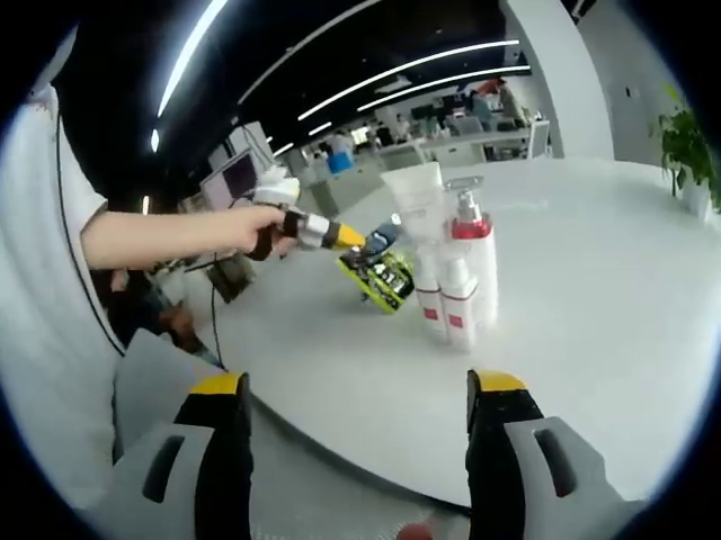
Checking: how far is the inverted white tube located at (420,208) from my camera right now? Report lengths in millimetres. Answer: 224 millimeters
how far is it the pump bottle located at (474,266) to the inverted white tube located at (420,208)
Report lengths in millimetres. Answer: 77 millimeters
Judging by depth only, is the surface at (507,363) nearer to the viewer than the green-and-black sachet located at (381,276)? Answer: Yes
